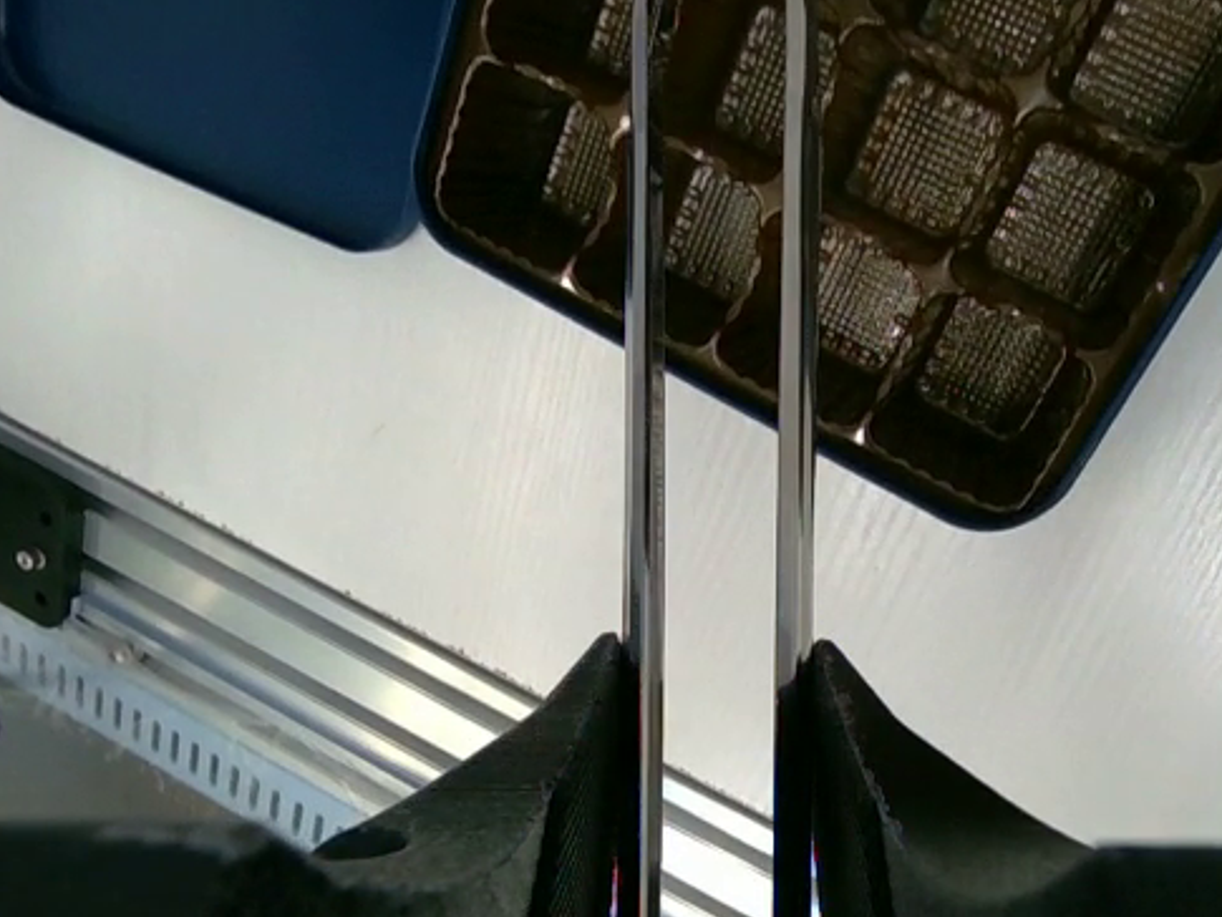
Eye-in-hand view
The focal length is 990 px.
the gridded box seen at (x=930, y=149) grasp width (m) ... 0.03
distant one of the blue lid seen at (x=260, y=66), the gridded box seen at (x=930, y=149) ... blue lid
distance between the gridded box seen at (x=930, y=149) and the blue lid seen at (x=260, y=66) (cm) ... 22
